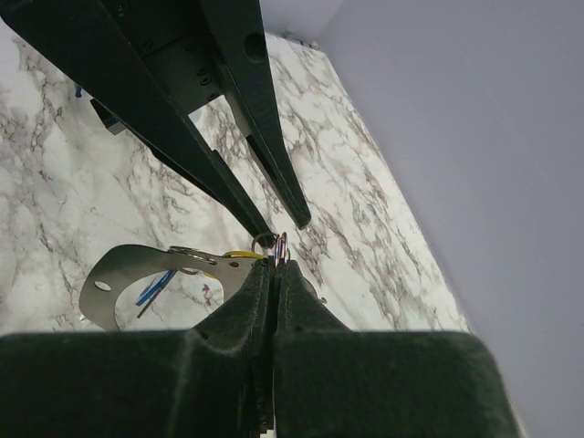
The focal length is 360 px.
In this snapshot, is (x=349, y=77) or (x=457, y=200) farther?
(x=349, y=77)

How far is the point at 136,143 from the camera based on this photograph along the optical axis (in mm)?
435

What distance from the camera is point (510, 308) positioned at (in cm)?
63.3

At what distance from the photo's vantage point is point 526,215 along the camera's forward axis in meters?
0.60

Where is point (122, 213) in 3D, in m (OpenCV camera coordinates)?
(-0.185, -0.008, 0.383)

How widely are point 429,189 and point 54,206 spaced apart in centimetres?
63.9

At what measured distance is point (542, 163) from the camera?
57.7cm

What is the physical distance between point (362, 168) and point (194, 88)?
584 millimetres

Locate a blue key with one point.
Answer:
[156,286]

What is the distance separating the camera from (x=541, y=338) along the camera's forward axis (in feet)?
1.97

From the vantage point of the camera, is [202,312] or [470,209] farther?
[470,209]

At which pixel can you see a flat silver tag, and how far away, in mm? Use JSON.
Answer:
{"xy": [129, 275], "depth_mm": 177}

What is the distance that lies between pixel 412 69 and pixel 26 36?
2.496 feet

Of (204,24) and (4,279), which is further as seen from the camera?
(4,279)

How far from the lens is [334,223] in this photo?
58.4 cm

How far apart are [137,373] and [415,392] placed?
0.02 meters

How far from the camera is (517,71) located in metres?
0.59

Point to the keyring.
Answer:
(280,245)

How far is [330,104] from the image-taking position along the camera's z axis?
2.513 ft

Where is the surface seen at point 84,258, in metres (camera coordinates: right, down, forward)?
(-0.201, 0.036, 0.339)
